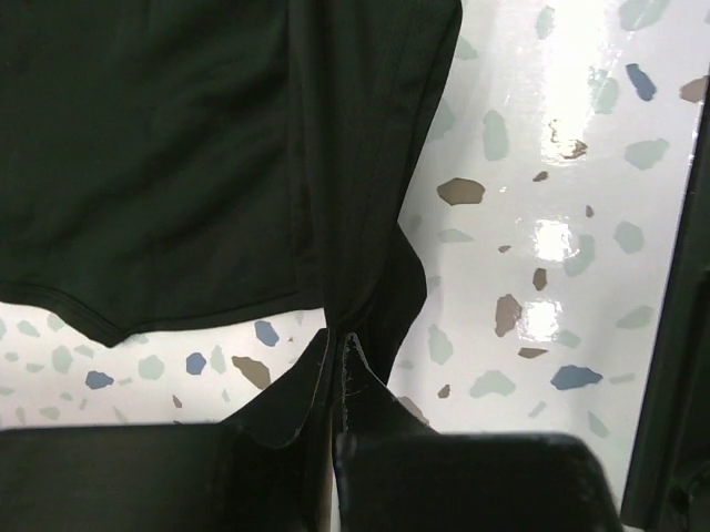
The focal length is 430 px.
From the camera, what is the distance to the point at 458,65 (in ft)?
0.598

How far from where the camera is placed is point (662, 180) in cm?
17.5

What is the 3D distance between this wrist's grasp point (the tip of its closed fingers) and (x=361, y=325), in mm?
12

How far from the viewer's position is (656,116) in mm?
170

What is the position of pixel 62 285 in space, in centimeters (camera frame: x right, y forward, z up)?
(-17.3, 24.8, -0.9)

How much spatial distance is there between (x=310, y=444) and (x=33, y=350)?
1.037 feet

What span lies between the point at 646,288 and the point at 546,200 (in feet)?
0.191

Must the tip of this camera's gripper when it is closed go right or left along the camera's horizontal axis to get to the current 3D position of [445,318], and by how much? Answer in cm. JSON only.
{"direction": "right", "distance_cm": 4.8}

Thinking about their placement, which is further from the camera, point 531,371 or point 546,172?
point 531,371

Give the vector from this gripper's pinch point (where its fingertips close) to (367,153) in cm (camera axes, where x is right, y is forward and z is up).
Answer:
(1.1, 3.4, 7.3)

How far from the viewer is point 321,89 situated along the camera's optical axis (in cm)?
18.2

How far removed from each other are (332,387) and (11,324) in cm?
28.3

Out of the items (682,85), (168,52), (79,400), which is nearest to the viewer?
(682,85)

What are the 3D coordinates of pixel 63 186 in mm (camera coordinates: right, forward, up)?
(-159, 228, 44)

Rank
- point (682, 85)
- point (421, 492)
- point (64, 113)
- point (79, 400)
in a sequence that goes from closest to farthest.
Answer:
1. point (421, 492)
2. point (682, 85)
3. point (64, 113)
4. point (79, 400)

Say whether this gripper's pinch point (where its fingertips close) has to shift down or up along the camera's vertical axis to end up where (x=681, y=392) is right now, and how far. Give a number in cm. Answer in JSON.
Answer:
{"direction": "down", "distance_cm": 3.1}

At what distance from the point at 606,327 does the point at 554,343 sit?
2.3 centimetres

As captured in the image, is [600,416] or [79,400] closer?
[600,416]

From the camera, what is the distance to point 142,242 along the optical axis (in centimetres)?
22.7

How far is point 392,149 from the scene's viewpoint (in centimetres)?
18.1

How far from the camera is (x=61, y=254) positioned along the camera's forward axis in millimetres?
243

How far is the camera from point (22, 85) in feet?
0.736

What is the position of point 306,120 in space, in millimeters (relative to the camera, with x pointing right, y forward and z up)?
(-24, 185, 64)

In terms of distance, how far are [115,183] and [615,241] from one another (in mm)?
241

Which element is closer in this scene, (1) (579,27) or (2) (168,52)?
(1) (579,27)

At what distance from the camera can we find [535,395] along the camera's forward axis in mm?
208

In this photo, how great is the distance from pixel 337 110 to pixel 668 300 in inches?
6.49
